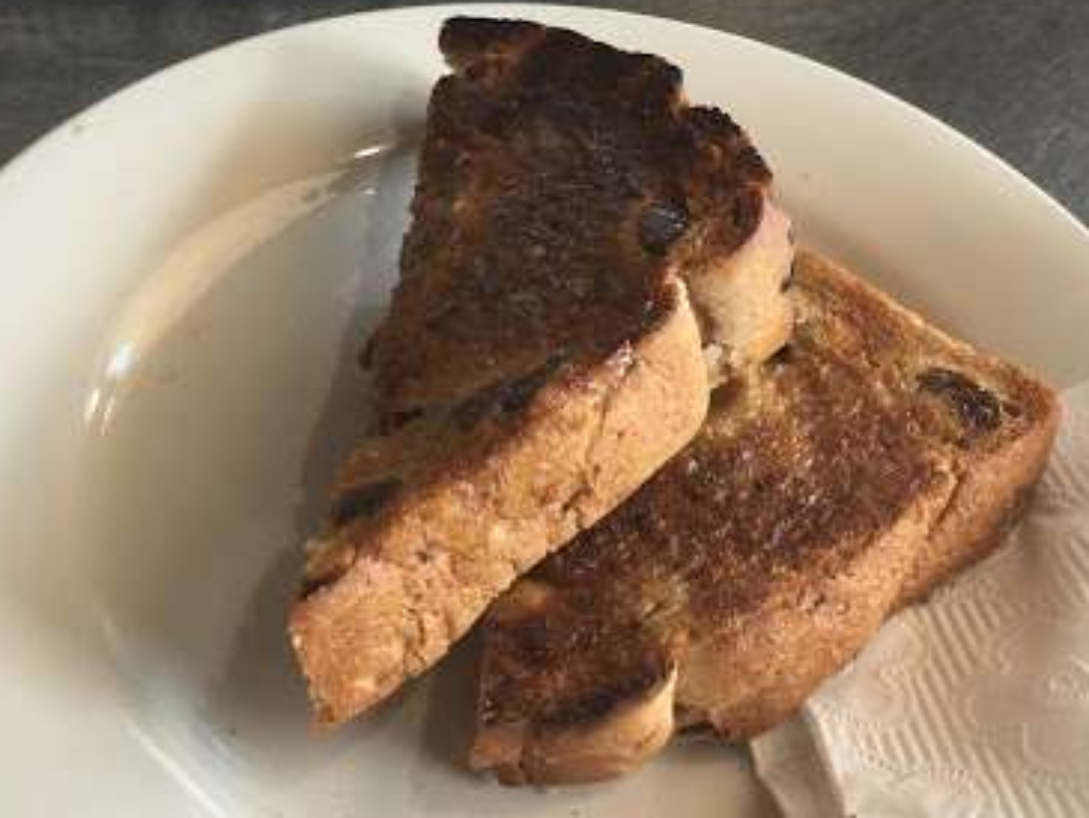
depth to the toasted bread slice at column 535, row 341 ... 45.2 centimeters
